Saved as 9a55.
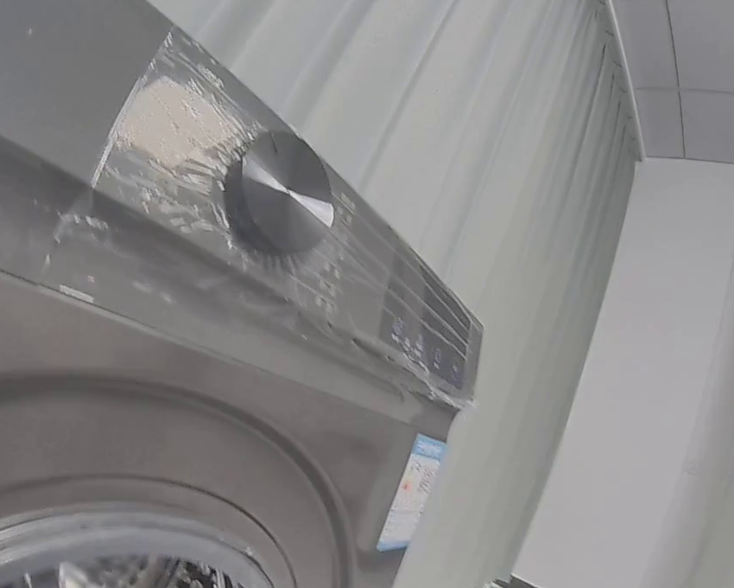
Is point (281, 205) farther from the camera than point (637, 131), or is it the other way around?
point (637, 131)
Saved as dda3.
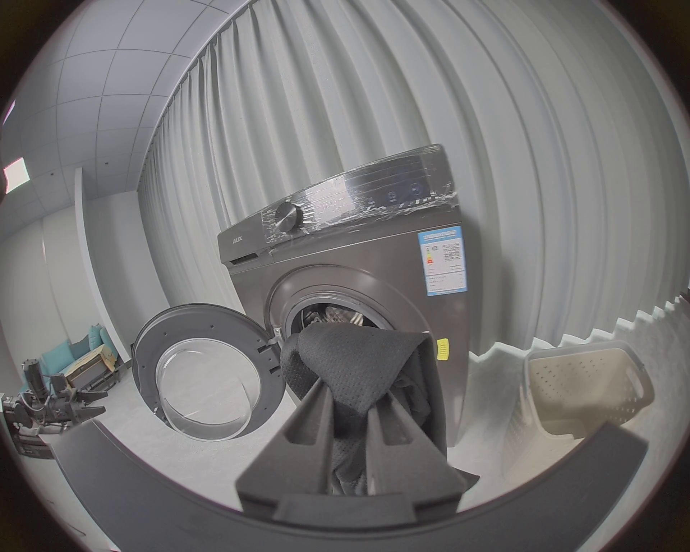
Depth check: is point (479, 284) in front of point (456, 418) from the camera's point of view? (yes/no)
No.
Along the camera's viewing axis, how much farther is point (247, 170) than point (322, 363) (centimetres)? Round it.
90
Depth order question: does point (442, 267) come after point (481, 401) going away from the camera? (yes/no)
No.
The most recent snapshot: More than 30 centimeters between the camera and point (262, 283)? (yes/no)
Yes.
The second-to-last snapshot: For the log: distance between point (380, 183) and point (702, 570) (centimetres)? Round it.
259
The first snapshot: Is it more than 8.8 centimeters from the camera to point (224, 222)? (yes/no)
Yes.
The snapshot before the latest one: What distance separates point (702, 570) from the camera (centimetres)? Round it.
174
